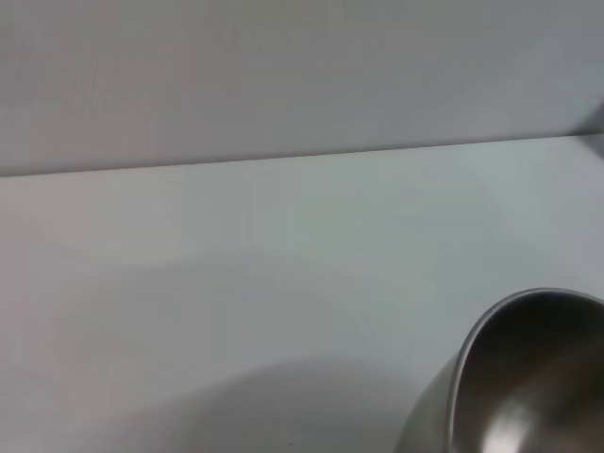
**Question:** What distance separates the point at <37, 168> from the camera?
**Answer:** Depth: 36.4cm.

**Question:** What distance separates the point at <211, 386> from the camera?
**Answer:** Depth: 31.6cm.

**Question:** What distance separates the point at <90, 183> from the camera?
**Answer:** Depth: 37.3cm.

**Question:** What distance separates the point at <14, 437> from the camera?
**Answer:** Depth: 26.7cm.

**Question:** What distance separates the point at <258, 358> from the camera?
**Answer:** Depth: 33.6cm.

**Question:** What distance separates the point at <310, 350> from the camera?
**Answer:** Depth: 35.2cm.

